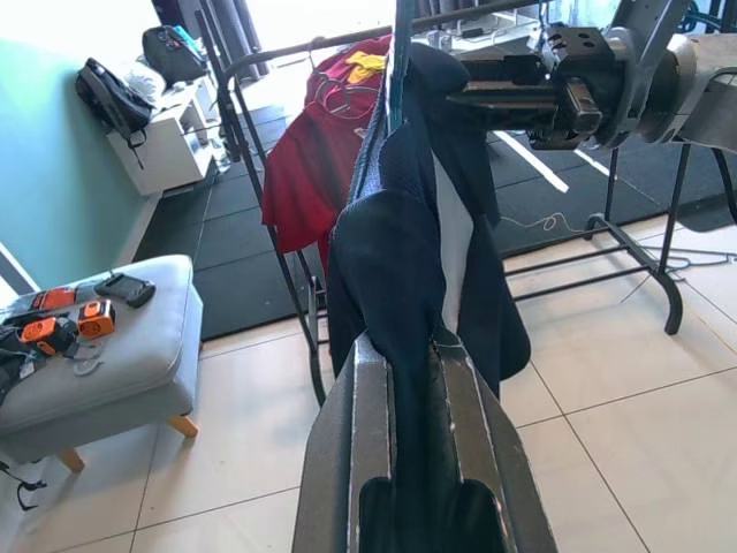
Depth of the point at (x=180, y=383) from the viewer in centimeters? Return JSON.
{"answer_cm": 111.1}
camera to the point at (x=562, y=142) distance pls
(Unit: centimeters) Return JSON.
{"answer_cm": 28.7}
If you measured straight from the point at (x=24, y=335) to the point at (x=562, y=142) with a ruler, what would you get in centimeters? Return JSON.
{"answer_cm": 123.2}
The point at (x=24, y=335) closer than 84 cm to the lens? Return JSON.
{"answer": false}
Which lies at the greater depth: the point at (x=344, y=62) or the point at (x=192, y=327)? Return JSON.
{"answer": "point at (x=192, y=327)"}
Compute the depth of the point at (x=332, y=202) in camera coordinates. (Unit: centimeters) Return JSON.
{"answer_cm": 95.7}
